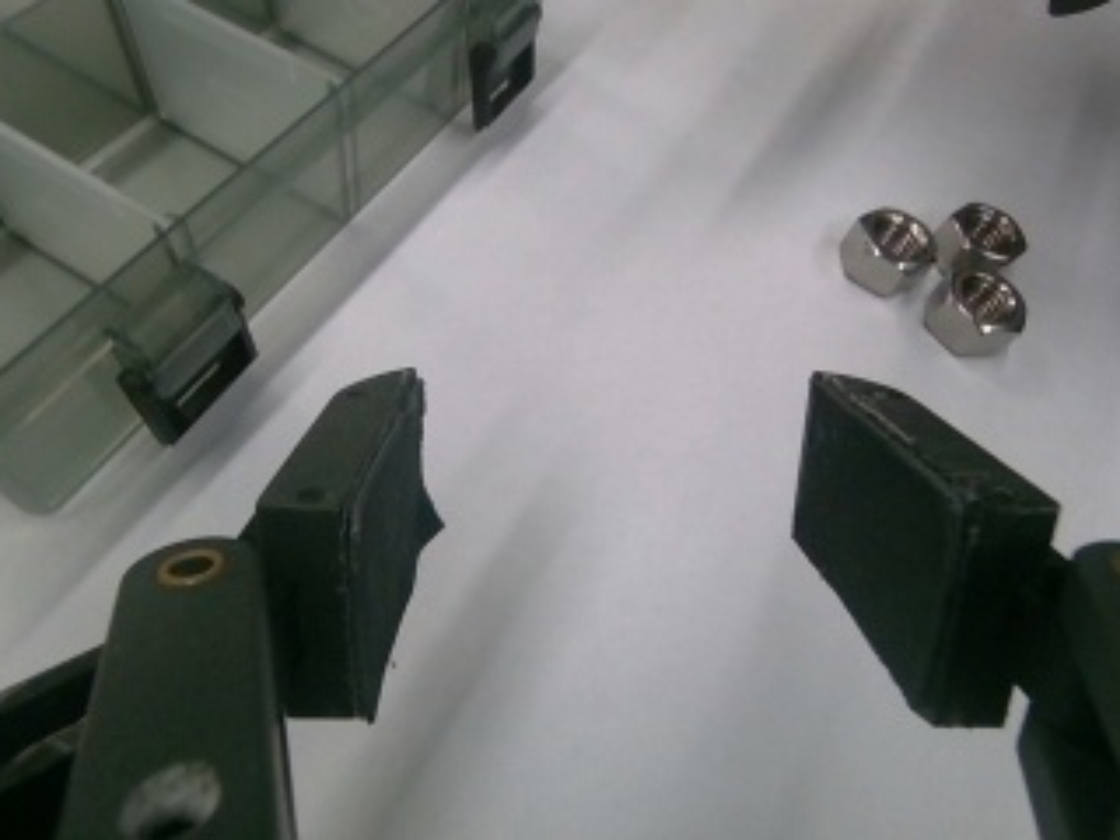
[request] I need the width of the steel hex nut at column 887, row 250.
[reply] around 2.1 cm
